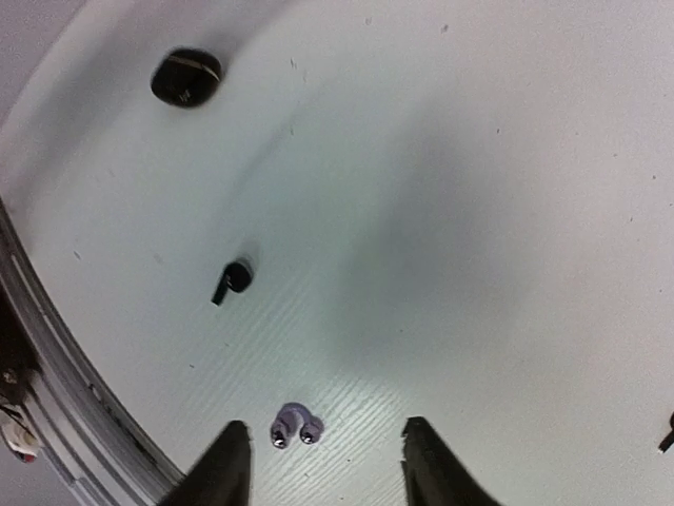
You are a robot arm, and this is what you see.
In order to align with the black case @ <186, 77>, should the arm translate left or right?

left

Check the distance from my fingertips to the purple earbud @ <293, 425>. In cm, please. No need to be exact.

12

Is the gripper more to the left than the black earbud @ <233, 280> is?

No.

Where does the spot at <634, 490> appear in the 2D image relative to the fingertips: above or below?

Below.

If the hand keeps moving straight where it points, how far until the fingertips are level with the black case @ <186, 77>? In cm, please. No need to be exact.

19

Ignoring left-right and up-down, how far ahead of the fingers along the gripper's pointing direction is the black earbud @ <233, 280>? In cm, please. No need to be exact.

12

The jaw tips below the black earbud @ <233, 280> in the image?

Yes.

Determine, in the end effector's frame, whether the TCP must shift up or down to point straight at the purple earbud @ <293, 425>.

down

